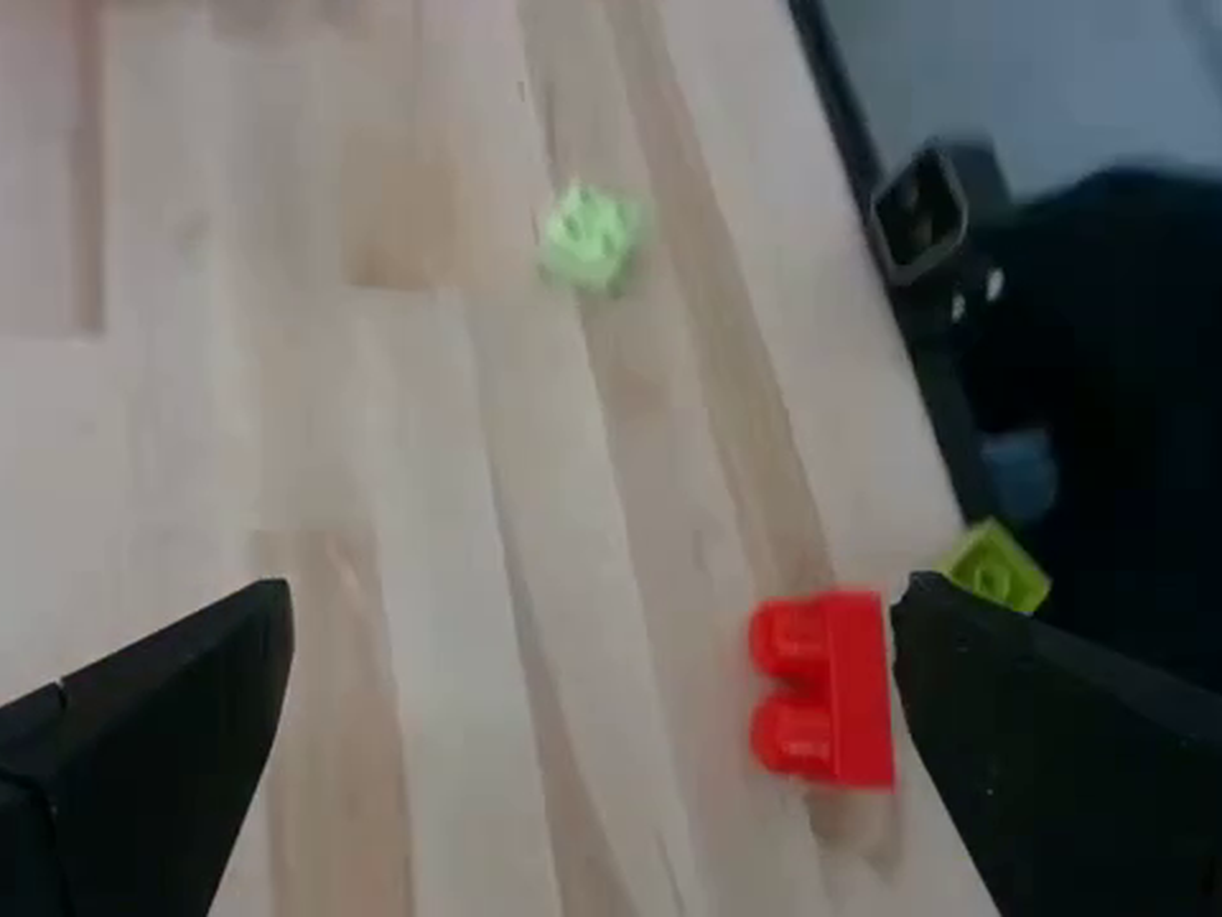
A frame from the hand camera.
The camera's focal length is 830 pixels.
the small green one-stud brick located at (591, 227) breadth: 1.4 inches
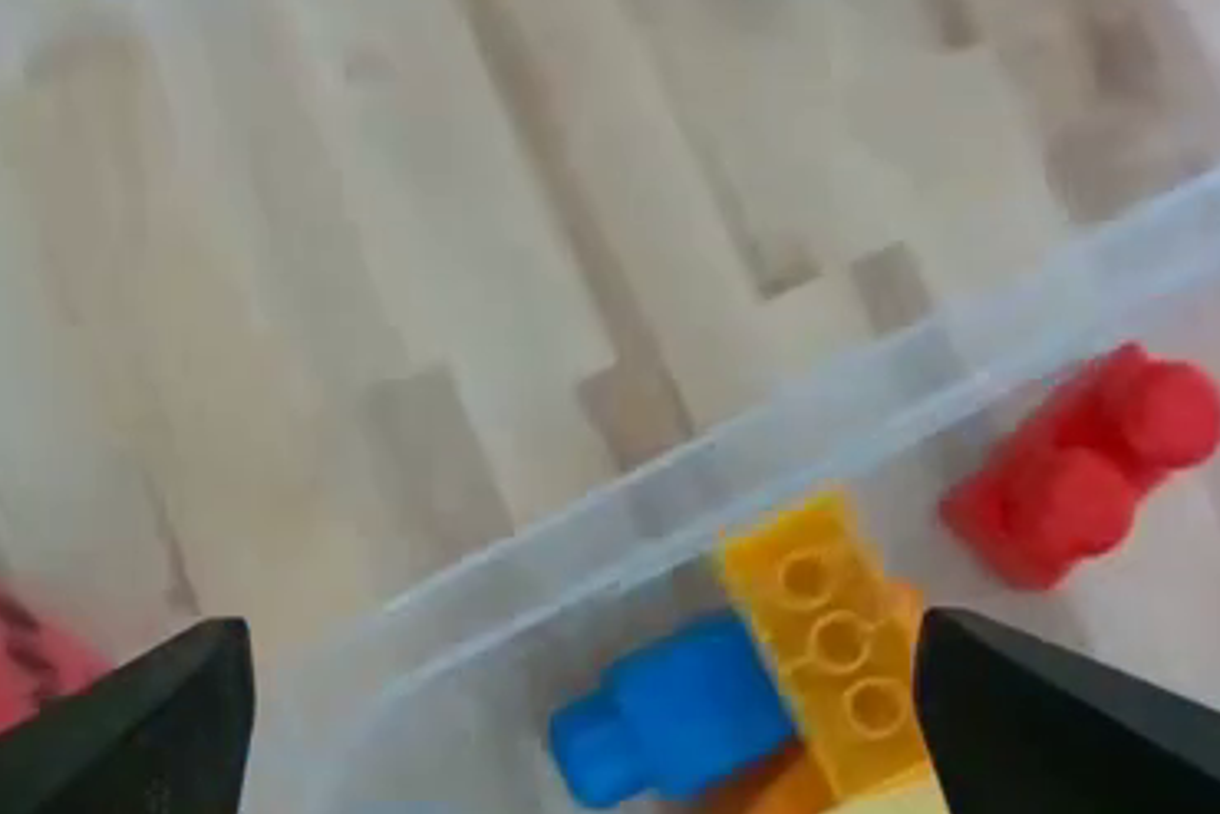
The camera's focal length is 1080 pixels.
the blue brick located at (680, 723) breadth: 1.4 inches
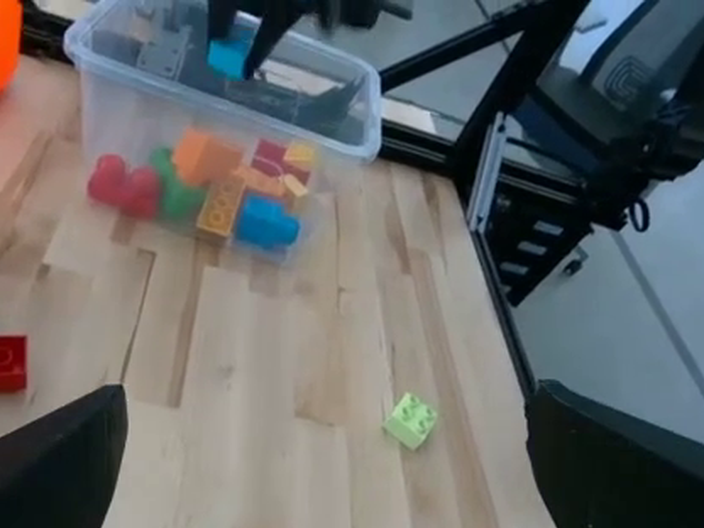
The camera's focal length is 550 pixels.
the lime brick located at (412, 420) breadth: 1.3 inches
